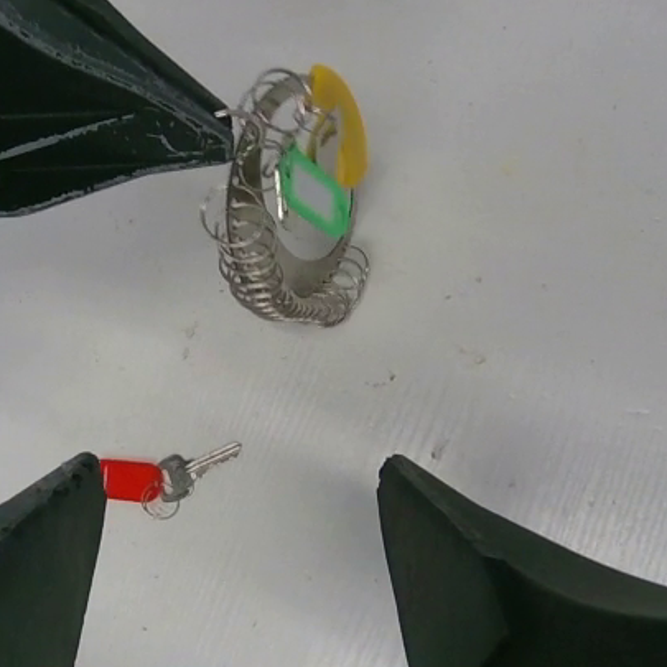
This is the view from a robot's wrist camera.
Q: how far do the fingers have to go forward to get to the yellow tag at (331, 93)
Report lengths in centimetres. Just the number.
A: 16.4
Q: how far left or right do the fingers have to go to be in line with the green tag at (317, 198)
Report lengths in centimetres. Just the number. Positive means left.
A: -2.7
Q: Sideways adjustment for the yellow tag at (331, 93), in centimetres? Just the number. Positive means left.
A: -3.3
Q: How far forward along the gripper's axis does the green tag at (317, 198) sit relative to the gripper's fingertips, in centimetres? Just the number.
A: 13.0
